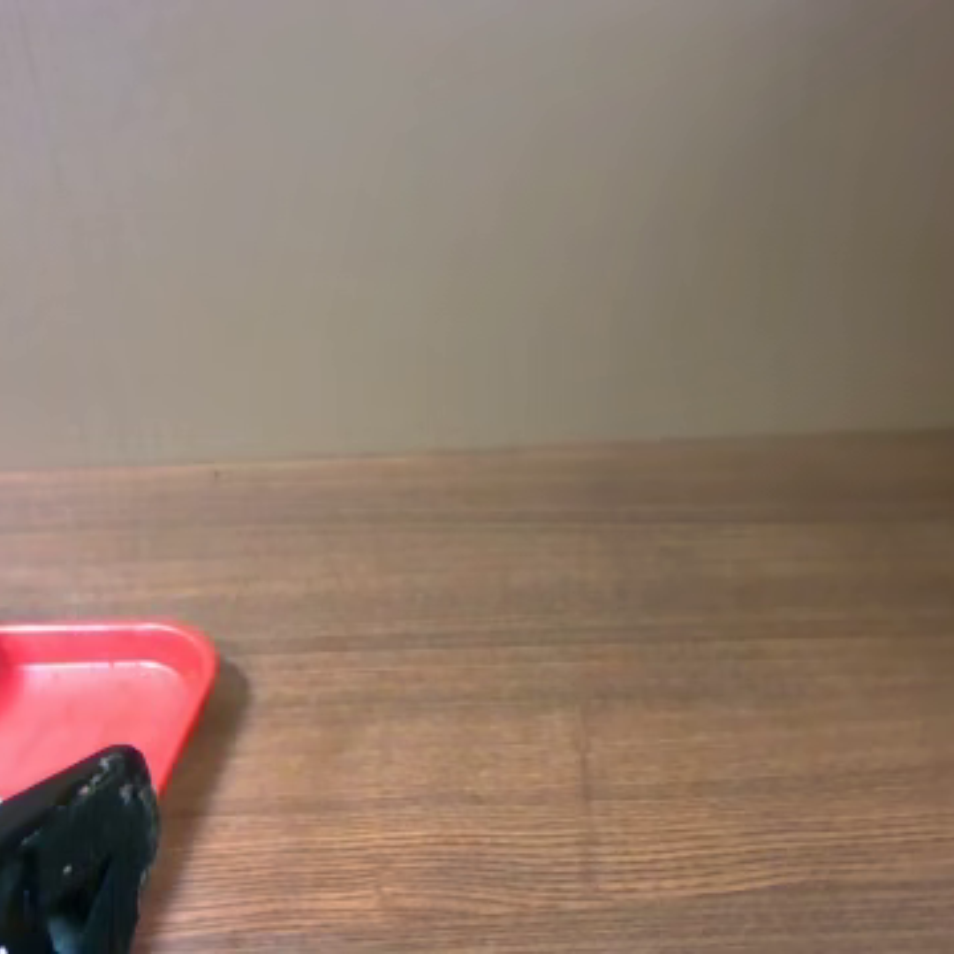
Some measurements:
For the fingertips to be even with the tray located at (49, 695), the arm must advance 232 millimetres.
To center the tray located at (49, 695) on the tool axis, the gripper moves 233 millimetres to the left and 177 millimetres down.
